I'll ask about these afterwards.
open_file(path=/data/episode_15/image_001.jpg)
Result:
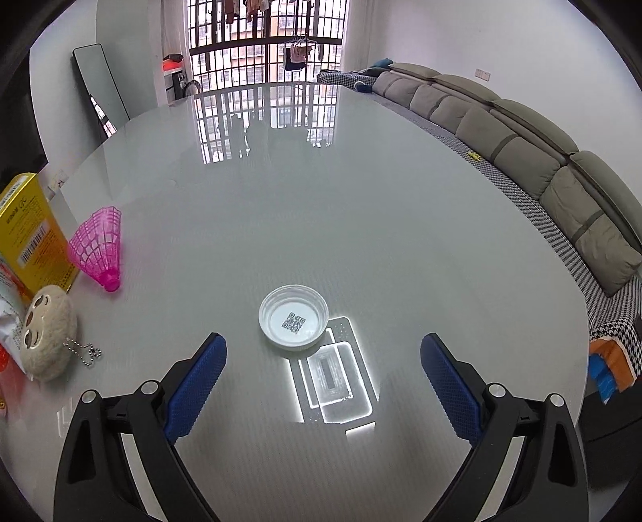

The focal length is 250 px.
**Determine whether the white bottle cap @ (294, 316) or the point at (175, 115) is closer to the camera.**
white bottle cap @ (294, 316)

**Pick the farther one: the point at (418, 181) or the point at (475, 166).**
point at (475, 166)

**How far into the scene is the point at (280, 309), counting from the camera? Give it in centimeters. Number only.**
13.9

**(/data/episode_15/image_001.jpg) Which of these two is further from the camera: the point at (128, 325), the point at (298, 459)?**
point at (128, 325)

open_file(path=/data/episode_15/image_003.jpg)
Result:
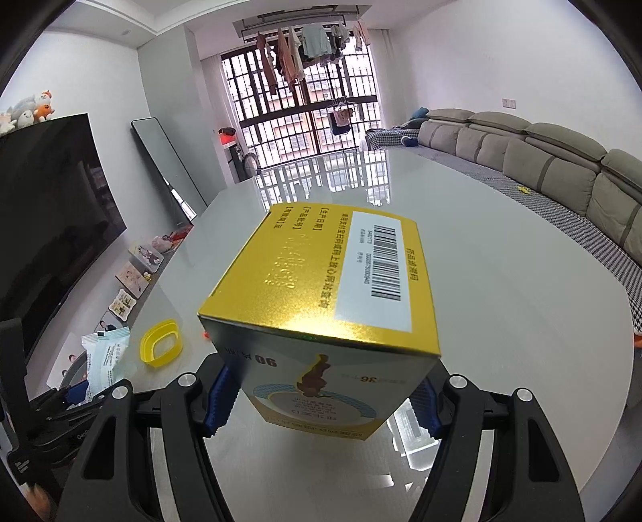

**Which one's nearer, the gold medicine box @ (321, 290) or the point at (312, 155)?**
gold medicine box @ (321, 290)

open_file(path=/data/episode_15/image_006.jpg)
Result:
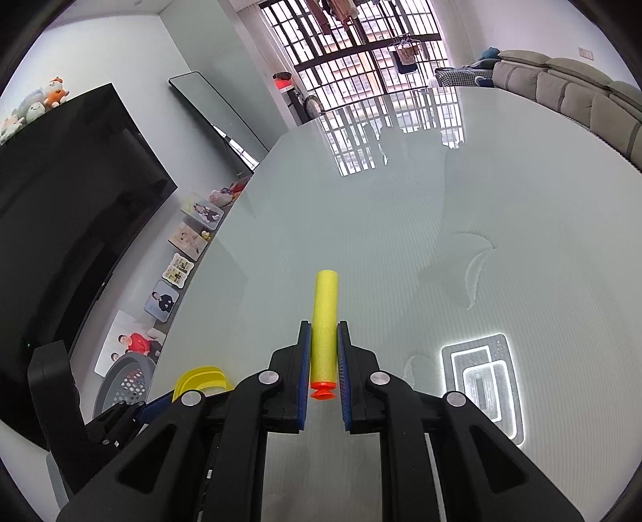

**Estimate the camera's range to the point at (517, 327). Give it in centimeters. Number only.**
13.0

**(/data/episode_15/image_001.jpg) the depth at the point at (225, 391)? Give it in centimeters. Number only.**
11.4

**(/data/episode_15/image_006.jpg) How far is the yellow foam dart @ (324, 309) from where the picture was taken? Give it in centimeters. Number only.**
12.5

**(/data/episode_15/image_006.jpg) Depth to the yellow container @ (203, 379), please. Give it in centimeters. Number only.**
19.3

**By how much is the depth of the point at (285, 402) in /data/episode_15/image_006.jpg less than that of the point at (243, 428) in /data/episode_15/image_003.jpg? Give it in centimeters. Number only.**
11.6

